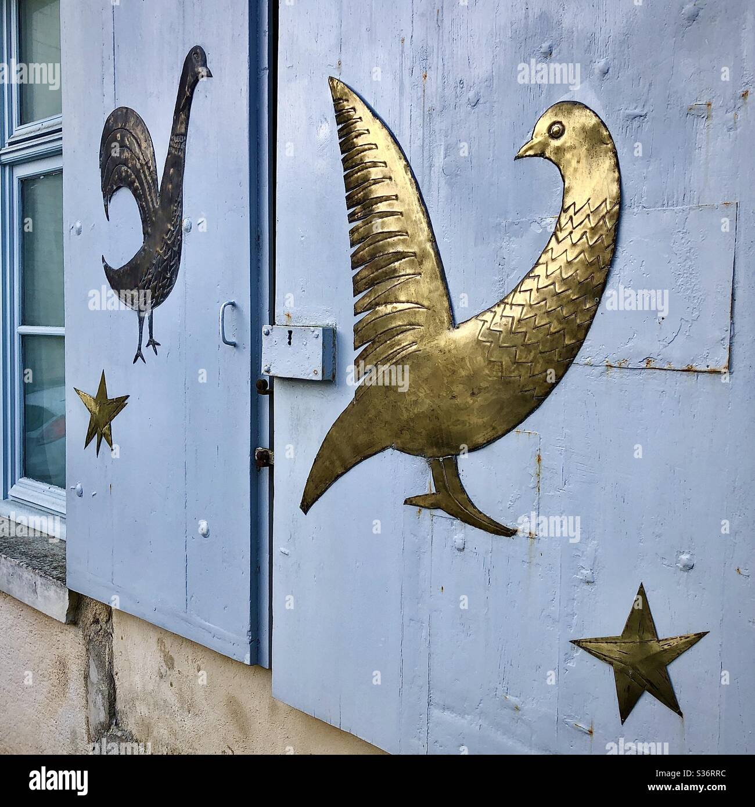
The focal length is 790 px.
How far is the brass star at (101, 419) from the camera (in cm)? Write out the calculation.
Edges: (100, 377), (113, 448)
True span ≈ 23.8 cm
Span in the image = √((113 - 100)² + (448 - 377)²) = 72 px
Distance from the camera = focal length · true span / span in the image = 790 · 23.8 / 72 = 261.1 cm
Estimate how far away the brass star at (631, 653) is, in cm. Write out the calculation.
Edges: (641, 583), (621, 723)
True span ≈ 25.5 cm
Span in the image = √((641 - 621)² + (723 - 583)²) = 141 px
Distance from the camera = focal length · true span / span in the image = 790 · 25.5 / 141 = 142.9 cm
